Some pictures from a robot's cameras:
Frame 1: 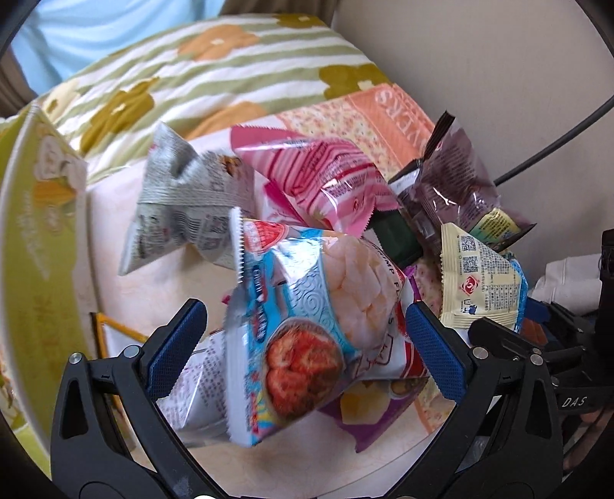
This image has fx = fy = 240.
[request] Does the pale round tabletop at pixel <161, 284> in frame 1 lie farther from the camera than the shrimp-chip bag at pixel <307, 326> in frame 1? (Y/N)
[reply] Y
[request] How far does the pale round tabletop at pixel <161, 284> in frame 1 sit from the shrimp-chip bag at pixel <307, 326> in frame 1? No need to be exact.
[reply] It comes to 154 millimetres.
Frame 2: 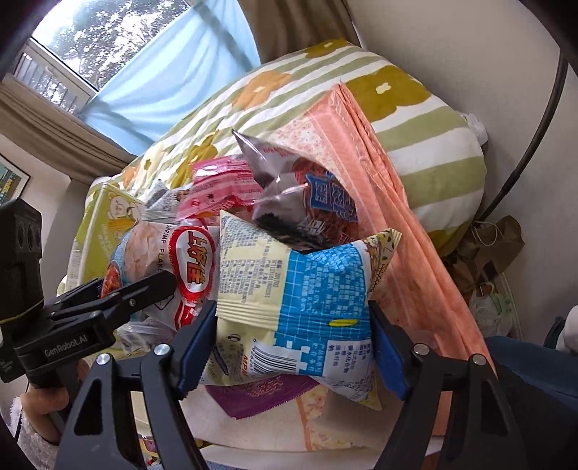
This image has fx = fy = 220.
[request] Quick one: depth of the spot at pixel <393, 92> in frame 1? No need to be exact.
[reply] It's about 276 millimetres away.
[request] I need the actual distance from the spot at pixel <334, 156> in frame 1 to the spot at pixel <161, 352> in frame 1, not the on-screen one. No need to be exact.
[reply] Around 149 millimetres, point to point.
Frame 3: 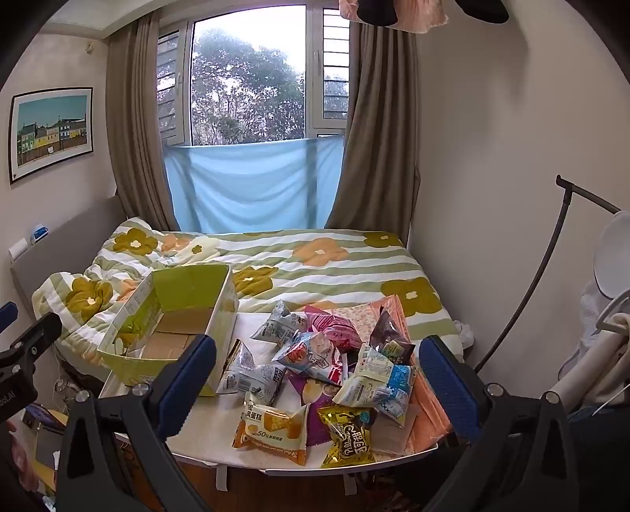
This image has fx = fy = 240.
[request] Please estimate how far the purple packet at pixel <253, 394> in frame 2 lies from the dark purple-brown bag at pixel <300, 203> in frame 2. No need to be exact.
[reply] Best guess: 163 millimetres.
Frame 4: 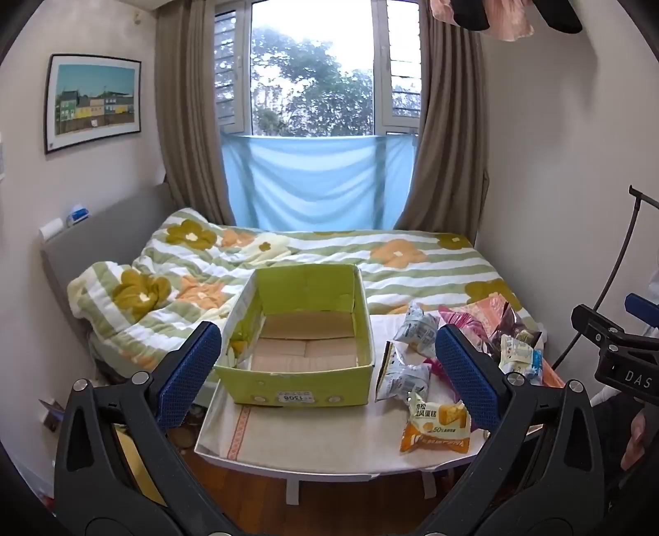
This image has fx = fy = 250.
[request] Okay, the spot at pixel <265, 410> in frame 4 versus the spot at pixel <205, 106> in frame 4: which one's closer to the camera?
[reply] The nearer one is the spot at pixel <265, 410> in frame 4.
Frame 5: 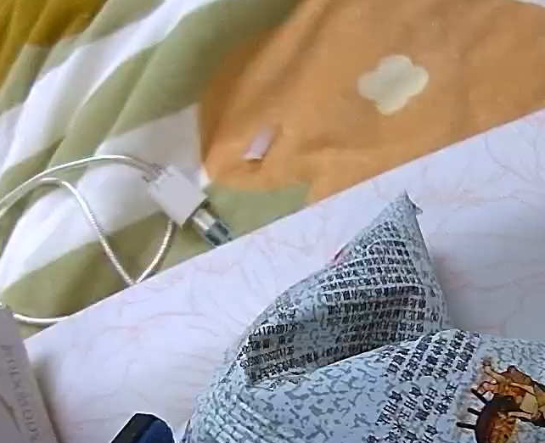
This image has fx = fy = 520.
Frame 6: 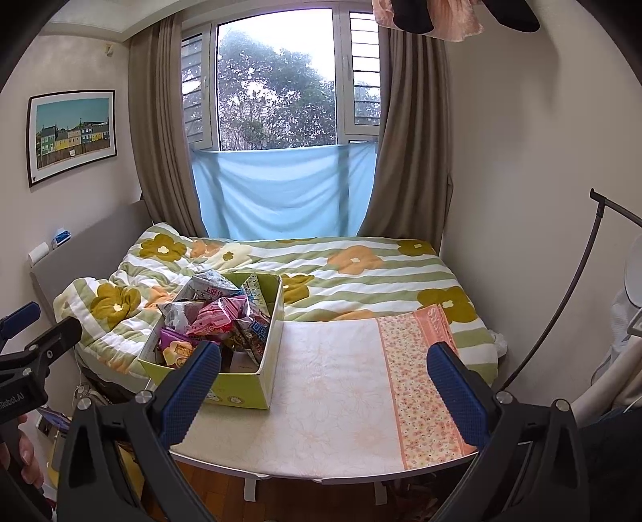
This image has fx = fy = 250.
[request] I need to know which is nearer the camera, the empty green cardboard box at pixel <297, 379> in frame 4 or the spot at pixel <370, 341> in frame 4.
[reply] The empty green cardboard box at pixel <297, 379> in frame 4 sits closer.
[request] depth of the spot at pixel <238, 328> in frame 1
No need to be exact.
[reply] Around 92 millimetres.
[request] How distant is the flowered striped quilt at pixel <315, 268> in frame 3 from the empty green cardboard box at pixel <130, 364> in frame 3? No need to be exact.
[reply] I get 929 millimetres.
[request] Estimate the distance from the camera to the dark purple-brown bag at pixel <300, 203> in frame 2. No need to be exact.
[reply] Roughly 132 millimetres.
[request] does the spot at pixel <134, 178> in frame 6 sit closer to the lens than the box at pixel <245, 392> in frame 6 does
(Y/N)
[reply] N
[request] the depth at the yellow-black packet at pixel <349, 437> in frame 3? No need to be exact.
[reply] 303 millimetres from the camera.
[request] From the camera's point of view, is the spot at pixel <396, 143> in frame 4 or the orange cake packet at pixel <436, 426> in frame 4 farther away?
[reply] The spot at pixel <396, 143> in frame 4 is more distant.
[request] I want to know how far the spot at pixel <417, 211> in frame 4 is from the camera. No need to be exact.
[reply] 1557 millimetres.
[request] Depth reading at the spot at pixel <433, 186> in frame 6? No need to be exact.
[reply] 1398 millimetres, roughly.
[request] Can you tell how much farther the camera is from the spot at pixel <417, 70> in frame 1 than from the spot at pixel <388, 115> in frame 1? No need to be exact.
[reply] 348 millimetres farther.
